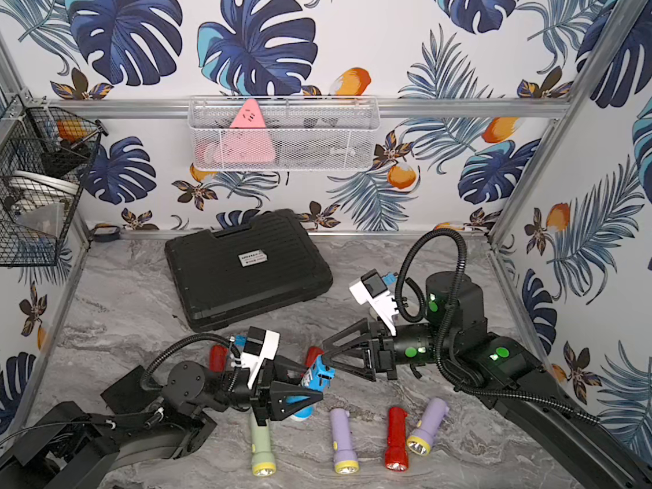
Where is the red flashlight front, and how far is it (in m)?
(397, 459), 0.820 m
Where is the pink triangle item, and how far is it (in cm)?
(247, 141), 91.2 cm
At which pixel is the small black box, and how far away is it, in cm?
(115, 396), 89.7 cm
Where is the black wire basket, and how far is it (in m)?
(14, 206), 0.853 m
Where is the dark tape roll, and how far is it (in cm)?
(106, 232), 123.1 cm
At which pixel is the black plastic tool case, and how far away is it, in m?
(225, 274), 1.068 m
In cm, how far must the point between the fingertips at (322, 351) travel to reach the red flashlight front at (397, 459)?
32.6
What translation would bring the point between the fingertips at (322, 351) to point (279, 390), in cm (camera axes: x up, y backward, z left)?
-5.2, 3.0, 6.7
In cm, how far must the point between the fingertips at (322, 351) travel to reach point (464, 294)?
21.9
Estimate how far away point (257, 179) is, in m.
1.147
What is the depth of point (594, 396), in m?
0.898
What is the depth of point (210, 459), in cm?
85.6
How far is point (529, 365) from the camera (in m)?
0.525
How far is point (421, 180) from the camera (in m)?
1.150
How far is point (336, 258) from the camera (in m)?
1.193
